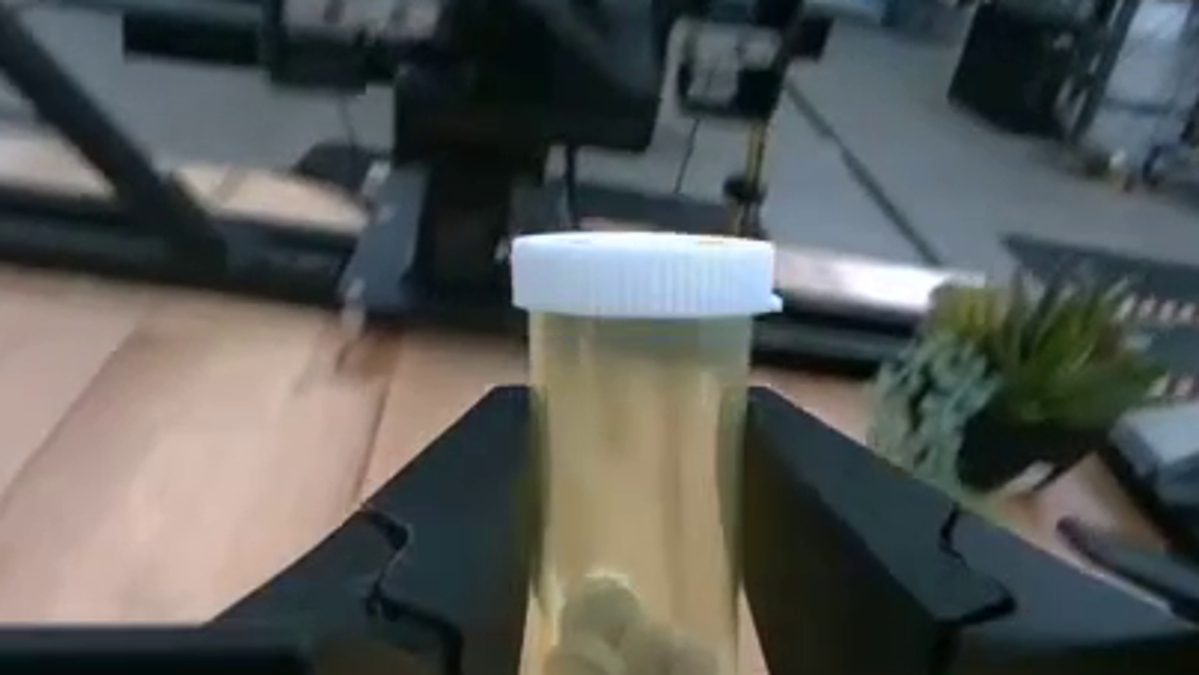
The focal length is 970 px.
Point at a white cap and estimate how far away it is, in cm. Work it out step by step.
Location: (611, 278)
Endpoints: (513, 275), (772, 275)
Apparent size = 772 - 513 = 259 px
Actual size ≈ 2.5 cm
Depth = focal length × actual size / apparent size = 970 × 2.5 / 259 = 9.4 cm
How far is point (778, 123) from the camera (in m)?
4.021
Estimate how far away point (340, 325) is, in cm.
52.8
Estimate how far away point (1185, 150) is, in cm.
414.3
